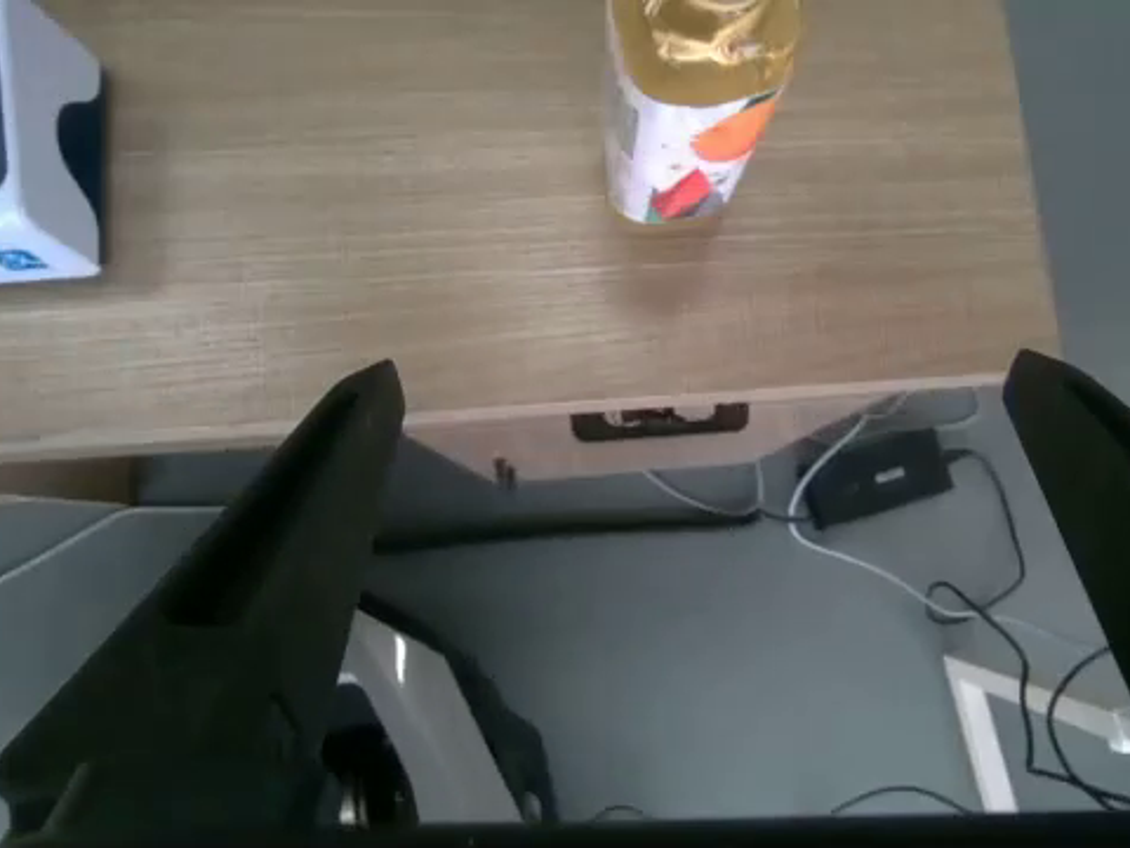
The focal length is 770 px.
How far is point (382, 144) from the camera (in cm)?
37.1
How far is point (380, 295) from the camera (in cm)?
36.1
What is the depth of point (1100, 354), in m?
1.203
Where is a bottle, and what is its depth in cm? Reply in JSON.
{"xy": [702, 50], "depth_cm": 24.5}
